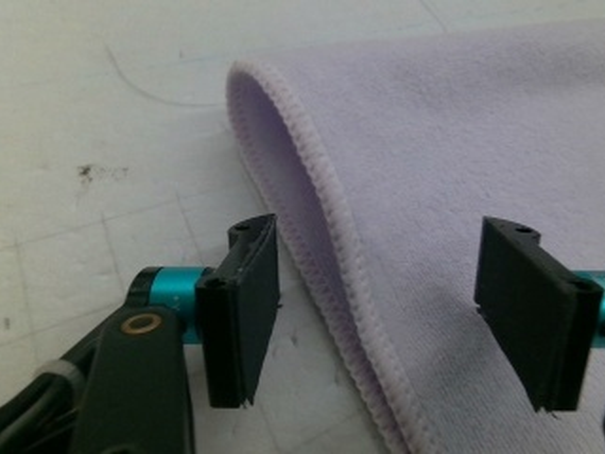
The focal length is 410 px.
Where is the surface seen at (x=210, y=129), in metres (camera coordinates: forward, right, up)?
(0.133, -0.029, 0.031)

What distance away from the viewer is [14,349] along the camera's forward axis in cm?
9.2

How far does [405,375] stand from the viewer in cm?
8.0

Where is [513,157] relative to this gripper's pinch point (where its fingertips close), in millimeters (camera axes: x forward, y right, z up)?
(24, 52, 30)

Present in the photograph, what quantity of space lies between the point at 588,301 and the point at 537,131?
10.8cm

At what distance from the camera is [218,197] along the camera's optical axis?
0.120m

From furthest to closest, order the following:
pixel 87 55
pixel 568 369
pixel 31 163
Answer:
1. pixel 87 55
2. pixel 31 163
3. pixel 568 369

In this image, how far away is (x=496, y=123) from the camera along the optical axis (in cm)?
14.3

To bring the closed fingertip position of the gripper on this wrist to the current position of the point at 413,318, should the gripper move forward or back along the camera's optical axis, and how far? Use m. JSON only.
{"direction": "back", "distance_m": 0.021}

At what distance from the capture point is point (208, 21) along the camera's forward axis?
163mm

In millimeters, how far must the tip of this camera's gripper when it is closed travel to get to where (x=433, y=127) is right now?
48

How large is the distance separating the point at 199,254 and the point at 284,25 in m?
0.110

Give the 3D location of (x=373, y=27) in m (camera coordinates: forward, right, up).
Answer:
(0.179, 0.032, 0.089)

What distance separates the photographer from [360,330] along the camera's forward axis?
0.085 m

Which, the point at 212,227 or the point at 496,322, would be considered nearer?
the point at 496,322

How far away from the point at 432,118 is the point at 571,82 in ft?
0.272

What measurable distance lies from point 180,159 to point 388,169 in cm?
6.2

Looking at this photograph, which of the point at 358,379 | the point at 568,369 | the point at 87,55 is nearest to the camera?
the point at 568,369

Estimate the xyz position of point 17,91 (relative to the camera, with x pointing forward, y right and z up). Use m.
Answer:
(0.131, -0.086, 0.041)

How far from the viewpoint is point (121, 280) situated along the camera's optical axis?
0.103m

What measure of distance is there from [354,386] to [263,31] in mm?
138

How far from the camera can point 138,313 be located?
0.069 m

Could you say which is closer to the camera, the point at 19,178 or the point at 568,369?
the point at 568,369

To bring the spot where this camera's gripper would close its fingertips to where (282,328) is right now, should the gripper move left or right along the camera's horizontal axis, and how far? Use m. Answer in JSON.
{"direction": "left", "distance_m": 0.025}

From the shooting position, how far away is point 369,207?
0.334ft

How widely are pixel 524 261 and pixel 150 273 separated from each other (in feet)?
0.231

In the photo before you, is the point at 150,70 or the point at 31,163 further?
the point at 150,70
